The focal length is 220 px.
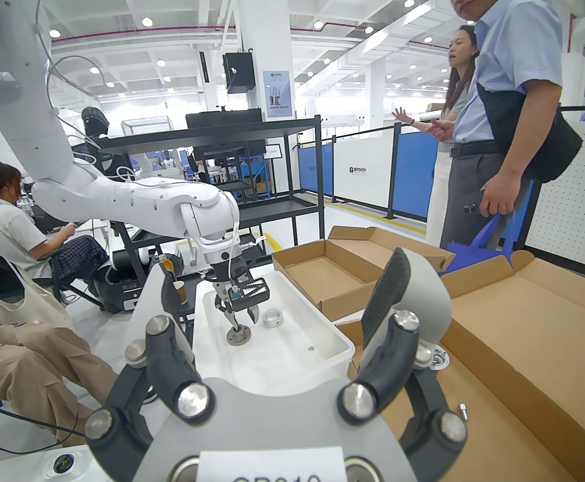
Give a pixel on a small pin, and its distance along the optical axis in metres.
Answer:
(462,408), 0.287 metres

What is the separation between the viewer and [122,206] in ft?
1.290

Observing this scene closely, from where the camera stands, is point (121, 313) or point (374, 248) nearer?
point (374, 248)

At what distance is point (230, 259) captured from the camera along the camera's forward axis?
0.414 metres

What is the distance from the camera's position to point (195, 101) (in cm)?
487.6

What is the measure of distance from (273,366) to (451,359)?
0.318m

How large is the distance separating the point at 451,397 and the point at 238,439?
1.358 ft

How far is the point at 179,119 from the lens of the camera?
490.6 cm

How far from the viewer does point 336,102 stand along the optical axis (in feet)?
17.539

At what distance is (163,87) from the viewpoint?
15.296 feet

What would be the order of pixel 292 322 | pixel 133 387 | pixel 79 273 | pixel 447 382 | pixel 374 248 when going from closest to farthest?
pixel 133 387 → pixel 447 382 → pixel 292 322 → pixel 374 248 → pixel 79 273

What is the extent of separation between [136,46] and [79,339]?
13.953ft

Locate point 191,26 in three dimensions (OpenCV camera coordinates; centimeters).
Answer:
(-140.3, -335.1, 309.5)

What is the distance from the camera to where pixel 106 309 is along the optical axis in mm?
1459

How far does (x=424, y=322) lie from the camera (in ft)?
0.251

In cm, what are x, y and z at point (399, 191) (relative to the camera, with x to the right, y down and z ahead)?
(152.1, -65.9, 279.2)

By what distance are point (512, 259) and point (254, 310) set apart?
1.831ft

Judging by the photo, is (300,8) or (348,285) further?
(300,8)
